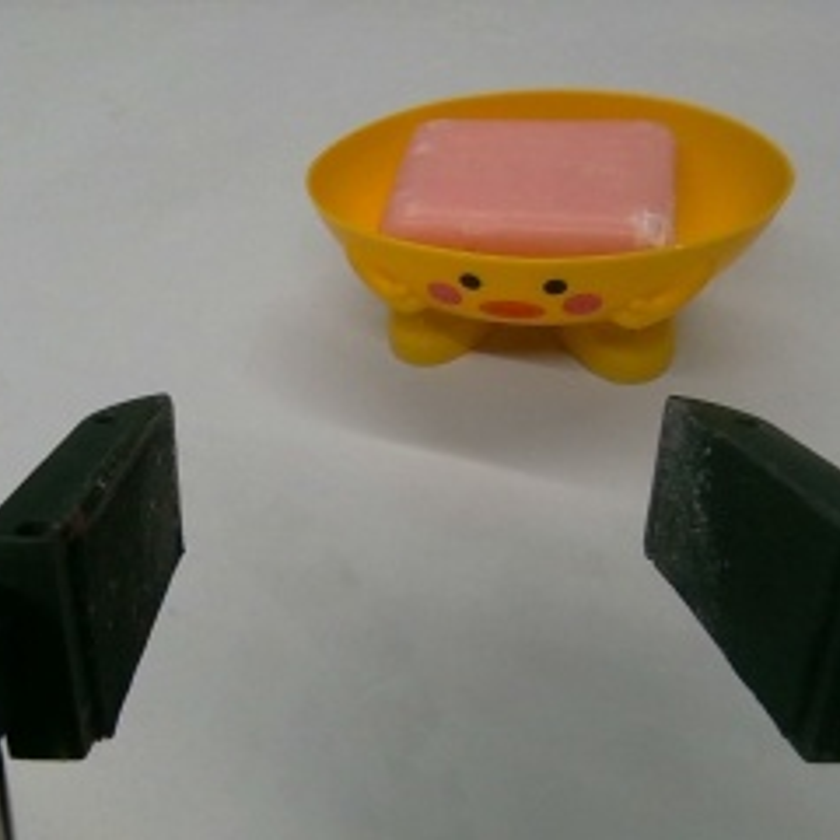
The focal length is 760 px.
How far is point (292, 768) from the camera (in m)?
0.176
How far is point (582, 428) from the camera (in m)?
0.218
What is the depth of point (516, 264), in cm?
18.3
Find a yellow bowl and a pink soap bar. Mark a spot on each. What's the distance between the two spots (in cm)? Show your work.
Yellow bowl: at (733, 183), depth ≈ 20.4 cm
Pink soap bar: at (519, 187), depth ≈ 20.1 cm
Offset in the image plane ≈ 5.8 cm
Depth offset = 20.4 - 20.1 = 0.3 cm
Total distance = √(offset in the image plane² + depth offset²) = √(5.8² + 0.3²) = 5.8 cm
